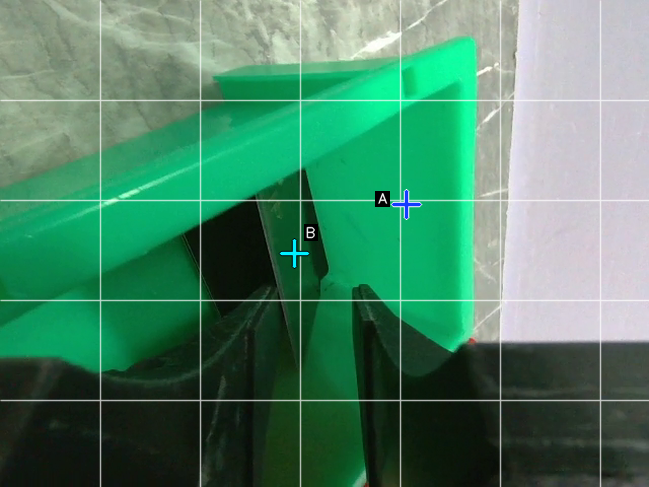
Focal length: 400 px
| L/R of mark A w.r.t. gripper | right |
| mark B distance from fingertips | 0.035 metres |
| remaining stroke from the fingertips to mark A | 0.021 metres |
